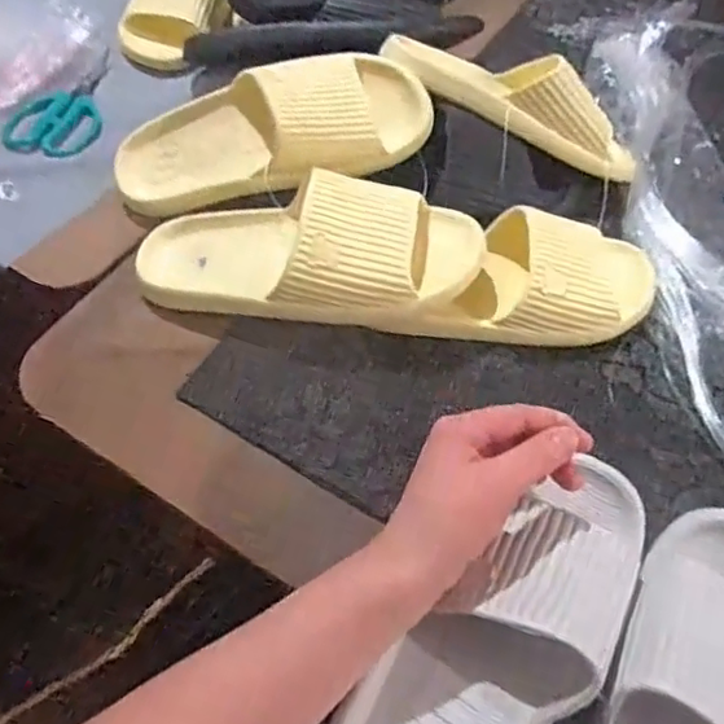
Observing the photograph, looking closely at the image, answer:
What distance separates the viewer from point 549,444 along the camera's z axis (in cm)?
42.5

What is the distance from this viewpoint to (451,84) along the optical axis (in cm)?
60.0

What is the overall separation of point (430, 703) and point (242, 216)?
1.172 feet

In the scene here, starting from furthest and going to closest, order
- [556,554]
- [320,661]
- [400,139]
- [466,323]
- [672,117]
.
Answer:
[672,117], [400,139], [466,323], [556,554], [320,661]

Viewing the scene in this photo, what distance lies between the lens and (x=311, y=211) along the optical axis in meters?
0.515

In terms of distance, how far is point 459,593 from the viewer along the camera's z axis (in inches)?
16.39

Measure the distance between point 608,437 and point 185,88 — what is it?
1.691 ft

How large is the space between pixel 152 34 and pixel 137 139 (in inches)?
8.02

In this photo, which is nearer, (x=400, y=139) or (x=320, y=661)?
(x=320, y=661)

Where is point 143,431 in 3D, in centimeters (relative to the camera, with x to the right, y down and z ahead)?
(-15.0, 4.7, 51.0)

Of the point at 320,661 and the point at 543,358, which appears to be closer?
the point at 320,661

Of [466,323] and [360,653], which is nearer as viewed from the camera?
[360,653]

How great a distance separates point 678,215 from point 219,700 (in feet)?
1.706

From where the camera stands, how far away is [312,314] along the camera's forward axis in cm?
52.8

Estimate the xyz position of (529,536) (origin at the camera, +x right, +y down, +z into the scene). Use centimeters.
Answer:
(9.6, 9.9, 44.0)

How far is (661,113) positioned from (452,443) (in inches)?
18.18

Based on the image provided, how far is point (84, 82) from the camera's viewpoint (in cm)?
70.1

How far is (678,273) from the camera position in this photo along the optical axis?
599 mm

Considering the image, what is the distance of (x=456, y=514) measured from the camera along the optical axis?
0.411 metres

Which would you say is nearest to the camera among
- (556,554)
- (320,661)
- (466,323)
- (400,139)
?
(320,661)

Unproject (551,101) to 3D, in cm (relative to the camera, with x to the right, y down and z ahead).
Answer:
(15.7, -21.6, 60.1)

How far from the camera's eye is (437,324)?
0.522 metres

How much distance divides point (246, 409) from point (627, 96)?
49.2 cm
